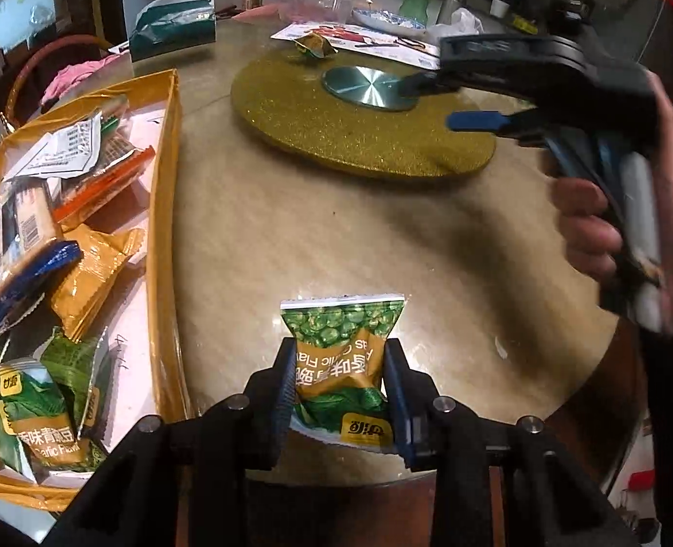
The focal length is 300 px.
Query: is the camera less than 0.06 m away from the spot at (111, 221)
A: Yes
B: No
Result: B
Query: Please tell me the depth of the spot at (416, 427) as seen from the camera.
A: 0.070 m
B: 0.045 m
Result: A
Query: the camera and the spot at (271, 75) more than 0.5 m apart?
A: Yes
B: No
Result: B
